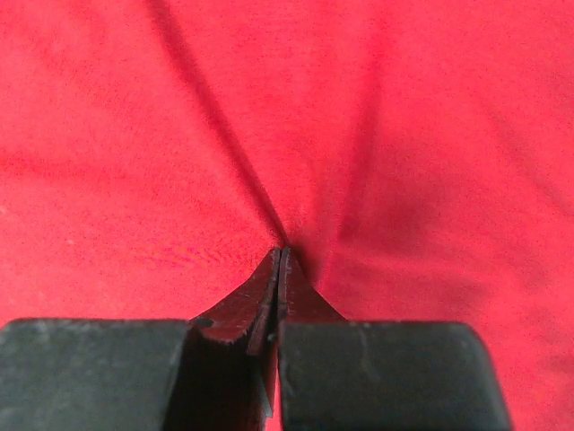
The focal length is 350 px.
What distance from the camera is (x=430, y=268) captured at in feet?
0.45

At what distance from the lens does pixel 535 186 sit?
0.12m

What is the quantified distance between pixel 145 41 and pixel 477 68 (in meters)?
0.10

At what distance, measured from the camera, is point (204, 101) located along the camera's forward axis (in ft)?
0.39

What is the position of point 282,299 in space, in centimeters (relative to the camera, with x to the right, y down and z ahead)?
(-0.3, 2.2, 9.2)

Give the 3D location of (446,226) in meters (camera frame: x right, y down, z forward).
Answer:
(0.055, 0.005, 0.128)

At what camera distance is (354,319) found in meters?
0.16

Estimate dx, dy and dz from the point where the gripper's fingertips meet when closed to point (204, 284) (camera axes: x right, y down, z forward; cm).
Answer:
(-3.6, 1.4, 1.4)

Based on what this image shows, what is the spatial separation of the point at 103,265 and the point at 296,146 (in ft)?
0.37

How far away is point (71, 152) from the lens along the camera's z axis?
137 mm

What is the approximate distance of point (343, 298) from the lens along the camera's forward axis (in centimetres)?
15.0

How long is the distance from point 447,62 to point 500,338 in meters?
0.12

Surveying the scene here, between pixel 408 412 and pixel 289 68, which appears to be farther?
pixel 289 68

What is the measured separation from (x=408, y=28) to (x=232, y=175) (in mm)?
74

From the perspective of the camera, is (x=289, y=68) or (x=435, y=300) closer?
(x=289, y=68)

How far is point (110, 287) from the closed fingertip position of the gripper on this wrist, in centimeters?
8.9

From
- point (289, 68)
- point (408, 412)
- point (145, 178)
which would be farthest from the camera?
point (145, 178)

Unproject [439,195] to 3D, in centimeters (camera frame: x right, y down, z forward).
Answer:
(5.1, -0.6, 12.4)

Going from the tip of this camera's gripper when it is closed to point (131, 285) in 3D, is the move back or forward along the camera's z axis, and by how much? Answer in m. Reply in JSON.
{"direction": "forward", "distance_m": 0.020}

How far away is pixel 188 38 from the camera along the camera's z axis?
0.11 metres

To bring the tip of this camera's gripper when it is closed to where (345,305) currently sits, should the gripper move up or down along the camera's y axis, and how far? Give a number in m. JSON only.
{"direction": "down", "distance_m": 0.021}

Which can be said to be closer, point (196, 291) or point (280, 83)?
point (280, 83)

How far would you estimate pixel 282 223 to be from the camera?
0.14 metres

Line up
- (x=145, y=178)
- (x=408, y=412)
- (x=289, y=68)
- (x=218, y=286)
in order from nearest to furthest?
(x=408, y=412)
(x=289, y=68)
(x=145, y=178)
(x=218, y=286)

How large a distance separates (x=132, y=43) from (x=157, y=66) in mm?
10

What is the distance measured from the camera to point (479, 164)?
4.71 inches
